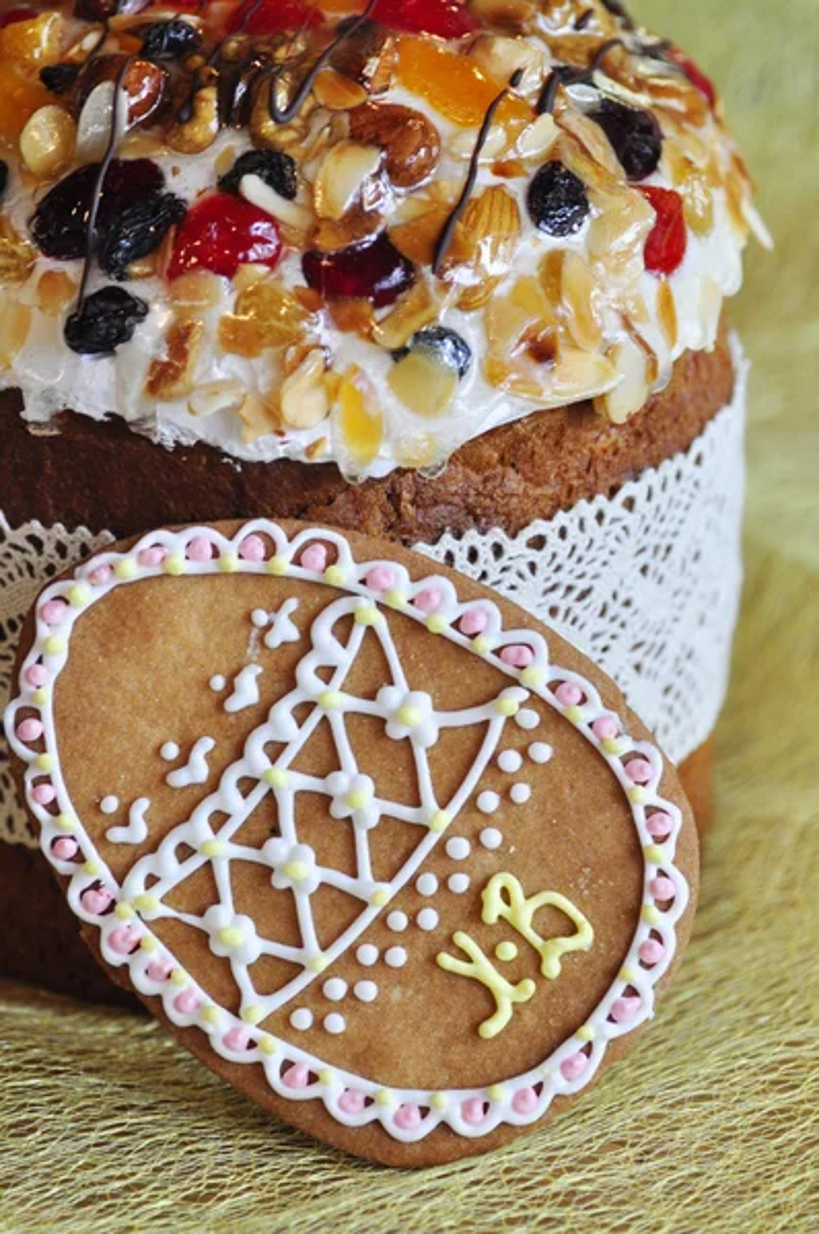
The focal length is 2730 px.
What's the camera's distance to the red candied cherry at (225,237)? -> Its depth is about 407 mm.
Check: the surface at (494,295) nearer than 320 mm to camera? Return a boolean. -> false
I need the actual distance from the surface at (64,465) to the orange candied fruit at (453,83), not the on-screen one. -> The distance is about 84 mm.
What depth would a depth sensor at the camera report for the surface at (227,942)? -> About 408 mm.
